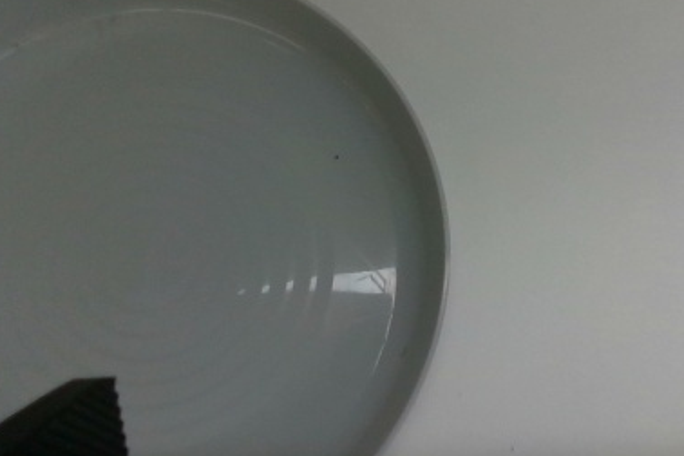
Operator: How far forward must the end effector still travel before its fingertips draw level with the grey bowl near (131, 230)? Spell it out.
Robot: One hundred thirty-eight millimetres.
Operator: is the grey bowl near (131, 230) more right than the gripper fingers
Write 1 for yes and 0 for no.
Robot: 0
